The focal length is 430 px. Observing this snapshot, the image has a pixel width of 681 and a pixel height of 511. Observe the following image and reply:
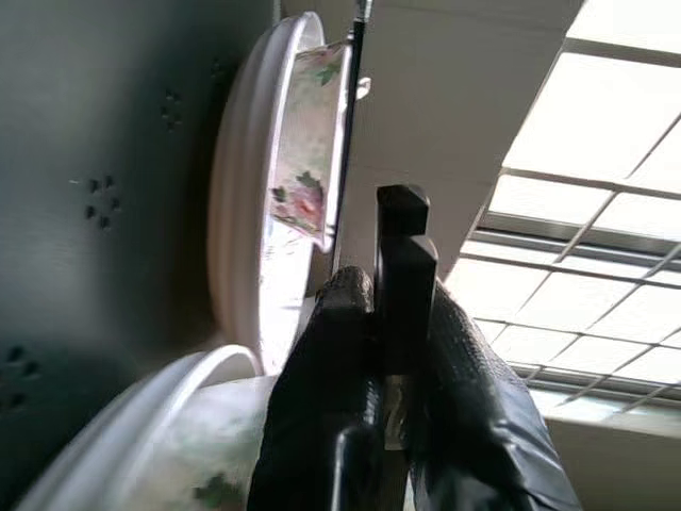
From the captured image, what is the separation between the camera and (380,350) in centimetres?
6.8

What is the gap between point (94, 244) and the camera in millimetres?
134

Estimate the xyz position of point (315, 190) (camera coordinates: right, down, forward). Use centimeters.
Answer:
(-1.4, -3.4, 23.9)

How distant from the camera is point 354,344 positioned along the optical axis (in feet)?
0.22

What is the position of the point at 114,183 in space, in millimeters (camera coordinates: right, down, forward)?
(-74, -22, 139)

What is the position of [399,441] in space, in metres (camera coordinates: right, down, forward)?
(0.010, 0.031, 0.070)

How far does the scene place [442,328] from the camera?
0.07 meters

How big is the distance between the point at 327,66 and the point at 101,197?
0.469ft

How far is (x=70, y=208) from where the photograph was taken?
0.399ft

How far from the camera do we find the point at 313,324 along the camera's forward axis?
0.243 feet

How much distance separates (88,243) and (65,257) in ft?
0.03

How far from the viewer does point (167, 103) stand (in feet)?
0.53

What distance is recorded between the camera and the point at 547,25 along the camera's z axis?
38.7cm

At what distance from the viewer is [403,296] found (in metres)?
0.06
